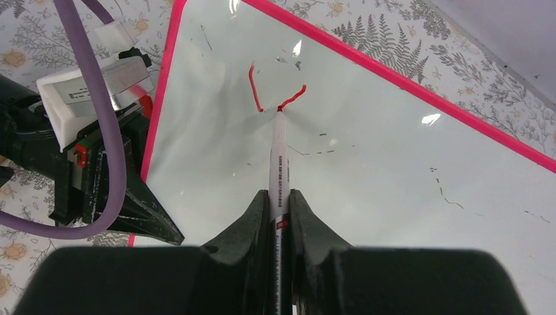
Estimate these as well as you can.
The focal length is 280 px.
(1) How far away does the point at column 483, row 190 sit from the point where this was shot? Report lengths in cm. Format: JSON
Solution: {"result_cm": 18.6}
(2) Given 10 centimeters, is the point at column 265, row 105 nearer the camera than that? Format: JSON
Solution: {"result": false}
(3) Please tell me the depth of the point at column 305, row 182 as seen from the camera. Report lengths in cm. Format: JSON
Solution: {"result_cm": 20.8}
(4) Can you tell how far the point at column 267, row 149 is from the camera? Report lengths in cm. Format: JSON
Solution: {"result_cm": 19.9}
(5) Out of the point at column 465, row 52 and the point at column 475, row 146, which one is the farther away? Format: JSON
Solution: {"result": "point at column 465, row 52"}
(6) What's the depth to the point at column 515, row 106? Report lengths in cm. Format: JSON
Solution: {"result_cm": 46.1}
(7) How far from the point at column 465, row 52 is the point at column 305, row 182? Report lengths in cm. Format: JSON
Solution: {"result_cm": 41.6}
